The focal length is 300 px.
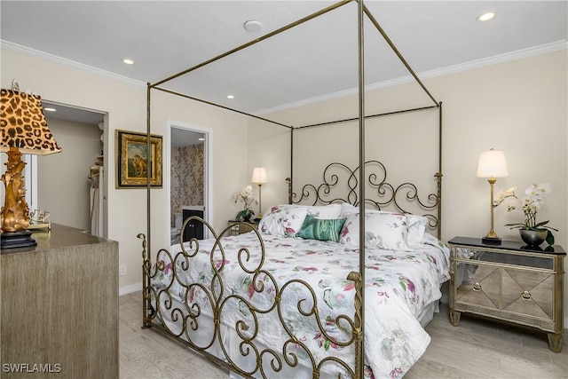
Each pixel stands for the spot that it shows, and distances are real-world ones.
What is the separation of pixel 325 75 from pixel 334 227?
1665 mm

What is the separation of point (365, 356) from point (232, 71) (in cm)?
288

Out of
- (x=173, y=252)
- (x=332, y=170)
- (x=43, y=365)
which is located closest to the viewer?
(x=43, y=365)

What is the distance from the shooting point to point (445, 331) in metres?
2.57

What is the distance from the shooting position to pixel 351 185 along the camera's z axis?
149 inches

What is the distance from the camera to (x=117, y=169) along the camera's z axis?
11.2 feet

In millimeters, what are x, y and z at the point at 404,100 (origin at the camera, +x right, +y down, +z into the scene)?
(1359, -1003, 3414)

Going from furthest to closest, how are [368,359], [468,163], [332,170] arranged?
[332,170] > [468,163] > [368,359]

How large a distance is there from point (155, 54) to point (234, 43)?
2.60 ft

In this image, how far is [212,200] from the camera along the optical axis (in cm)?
442

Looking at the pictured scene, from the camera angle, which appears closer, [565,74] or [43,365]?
[43,365]

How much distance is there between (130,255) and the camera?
3.53 m

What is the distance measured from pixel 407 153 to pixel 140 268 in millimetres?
3401

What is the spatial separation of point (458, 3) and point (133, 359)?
11.0 feet

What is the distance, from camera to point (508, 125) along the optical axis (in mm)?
2812

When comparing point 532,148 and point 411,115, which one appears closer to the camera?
point 532,148

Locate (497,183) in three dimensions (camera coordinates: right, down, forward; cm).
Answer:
(203, -6, 288)

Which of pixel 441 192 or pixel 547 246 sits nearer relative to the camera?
pixel 547 246

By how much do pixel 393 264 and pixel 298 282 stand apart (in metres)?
0.80

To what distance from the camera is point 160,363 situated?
2.08 metres

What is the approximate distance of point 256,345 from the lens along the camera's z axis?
187 centimetres

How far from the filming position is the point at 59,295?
44.5 inches

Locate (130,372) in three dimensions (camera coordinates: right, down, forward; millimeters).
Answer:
(-1002, 1196, 1977)
